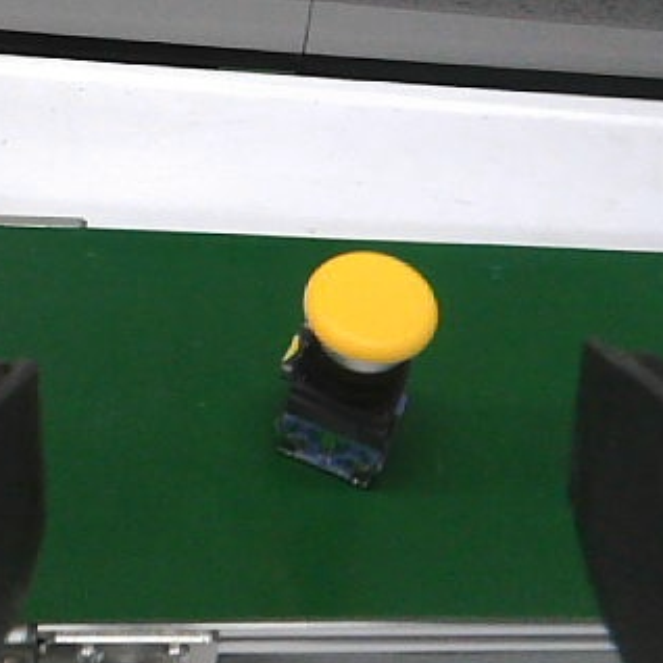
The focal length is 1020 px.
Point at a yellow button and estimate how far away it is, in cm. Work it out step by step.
Location: (372, 309)
Endpoints: (305, 307), (436, 307)
Apparent span = 436 - 305 = 131 px
Real span ~ 3.8 cm
Depth = focal length * real span / apparent span = 1020 * 3.8 / 131 = 29.6 cm
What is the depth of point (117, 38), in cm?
57.5
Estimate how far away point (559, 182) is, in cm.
55.0
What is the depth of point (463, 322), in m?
0.386
